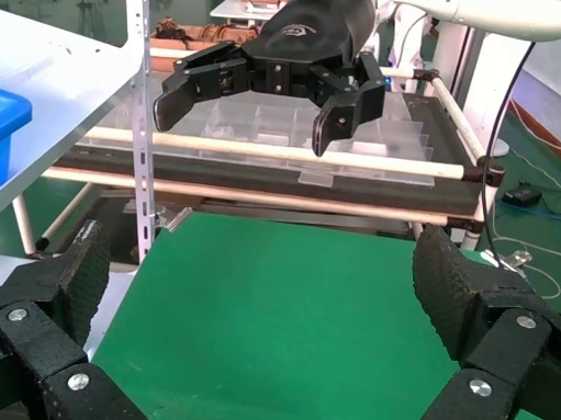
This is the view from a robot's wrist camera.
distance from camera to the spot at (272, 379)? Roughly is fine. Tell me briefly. About 55 cm from the camera.
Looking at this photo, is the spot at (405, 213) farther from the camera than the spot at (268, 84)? yes
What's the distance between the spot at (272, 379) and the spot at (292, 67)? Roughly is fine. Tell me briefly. Estimated: 37 cm.
